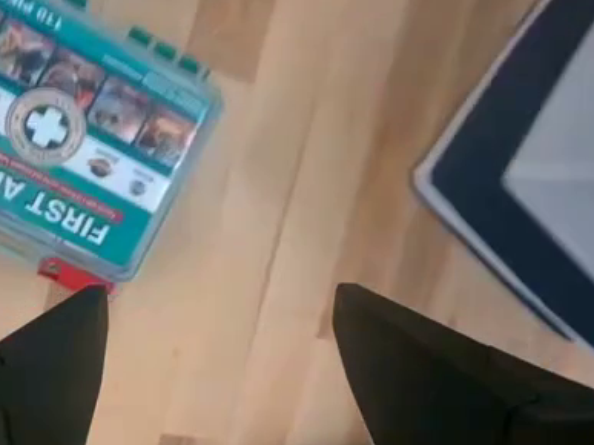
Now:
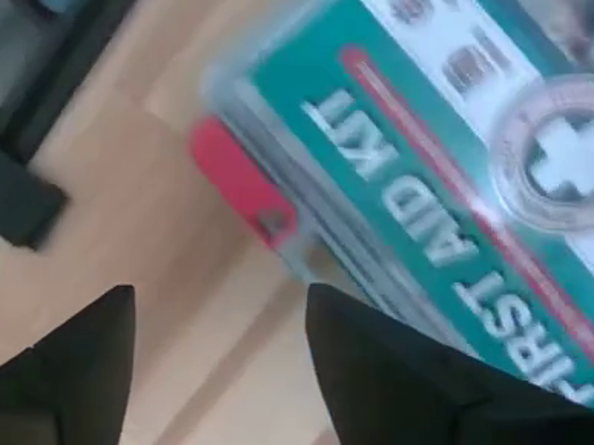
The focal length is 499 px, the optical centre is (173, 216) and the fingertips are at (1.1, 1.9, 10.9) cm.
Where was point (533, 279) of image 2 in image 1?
[56, 188]
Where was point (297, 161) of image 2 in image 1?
out of view
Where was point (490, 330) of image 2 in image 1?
[50, 219]
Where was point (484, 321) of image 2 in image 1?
[46, 216]
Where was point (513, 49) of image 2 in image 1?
out of view
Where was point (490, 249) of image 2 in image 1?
[32, 182]
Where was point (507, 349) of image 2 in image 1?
[62, 224]
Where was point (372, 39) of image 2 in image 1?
out of view
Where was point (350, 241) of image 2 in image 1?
out of view
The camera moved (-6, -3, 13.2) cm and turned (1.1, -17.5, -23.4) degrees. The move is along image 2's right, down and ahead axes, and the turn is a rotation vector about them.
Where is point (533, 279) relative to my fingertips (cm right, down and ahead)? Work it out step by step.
Same point in image 1: (56, 188)
Lens distortion: small
With the camera's turn undone = (56, 188) rotated by (-1.1, 17.5, 23.4) degrees = (225, 185)
Parallax in x = 225 - 533 = -308 px
Pixels from centre = 225 - 173 = 52 px
Depth = (focal length · move right - pixels from centre · move ahead) / parallax = (499 · (-6) - 52 · 13.2) / (-308) = (-2994 - 686.4) / (-308) = -3680.4 / (-308) = 11.9 cm
Right of the camera = (x - centre x) · depth / focal length = (533 - 173) · 11.9 / 499 = 8.6 cm
Down from the camera = (y - centre y) · depth / focal length = (279 - 216) · 11.9 / 499 = 1.5 cm
Offset = (right, down, depth) - fingertips = (8.6, 1.5, 11.9) - (1.1, 1.9, 10.9) = (7.5, -0.4, 1.0) cm
Would the fingertips close on that exact spot? no
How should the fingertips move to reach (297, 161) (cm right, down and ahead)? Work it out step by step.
Same point in image 1: out of view, so can't triangulate
Estimated depth ≈ 12.6 cm
Right of the camera = (x - centre x) · depth / focal length = (297 - 173) · 12.6 / 499 = 3.1 cm
Down from the camera = (y - centre y) · depth / focal length = (161 - 216) · 12.6 / 499 = -1.4 cm
Offset = (right, down, depth) - fingertips = (3.1, -1.4, 12.6) - (1.1, 1.9, 10.9) = (2.0, -3.3, 1.7) cm
Would the fingertips close on that exact spot? no
